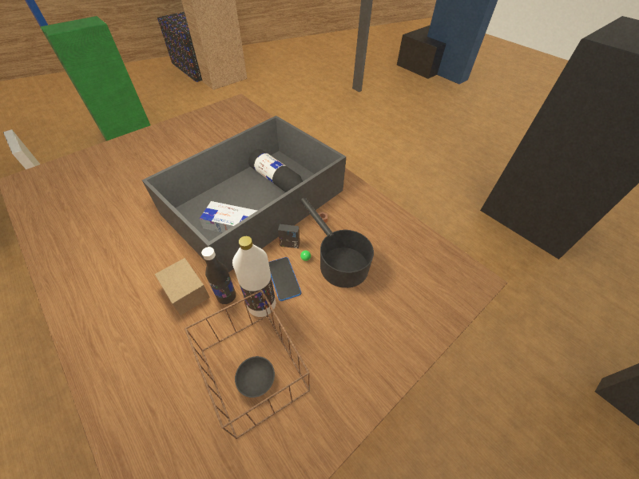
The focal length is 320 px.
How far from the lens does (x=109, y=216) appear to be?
3.930 ft

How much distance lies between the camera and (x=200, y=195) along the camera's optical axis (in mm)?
1274

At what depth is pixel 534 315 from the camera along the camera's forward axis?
1642 millimetres

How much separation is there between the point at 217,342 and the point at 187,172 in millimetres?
644

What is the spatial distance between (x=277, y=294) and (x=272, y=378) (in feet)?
0.827

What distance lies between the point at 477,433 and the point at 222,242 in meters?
1.279

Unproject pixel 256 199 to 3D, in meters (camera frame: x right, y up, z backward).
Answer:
(-0.251, 0.162, -1.269)

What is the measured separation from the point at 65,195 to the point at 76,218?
160 mm

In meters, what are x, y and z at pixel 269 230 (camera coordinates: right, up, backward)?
(-0.171, 0.032, -1.087)

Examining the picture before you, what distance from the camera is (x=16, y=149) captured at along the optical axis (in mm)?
1635

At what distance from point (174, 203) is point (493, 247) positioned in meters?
1.766

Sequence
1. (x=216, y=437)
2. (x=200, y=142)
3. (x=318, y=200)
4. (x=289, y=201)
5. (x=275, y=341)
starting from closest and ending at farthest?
(x=216, y=437), (x=275, y=341), (x=289, y=201), (x=318, y=200), (x=200, y=142)

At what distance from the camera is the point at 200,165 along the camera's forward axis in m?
1.205

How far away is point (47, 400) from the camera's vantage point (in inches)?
53.15

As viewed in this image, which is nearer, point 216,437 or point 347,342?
point 216,437

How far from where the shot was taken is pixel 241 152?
131.3 centimetres

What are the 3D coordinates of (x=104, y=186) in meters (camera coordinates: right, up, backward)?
(-0.885, 0.218, -1.303)

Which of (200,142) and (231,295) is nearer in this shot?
(231,295)

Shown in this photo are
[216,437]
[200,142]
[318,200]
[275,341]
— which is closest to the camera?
[216,437]

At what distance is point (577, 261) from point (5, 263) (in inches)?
129.46

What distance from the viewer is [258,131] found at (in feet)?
4.318

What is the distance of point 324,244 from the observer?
1049mm
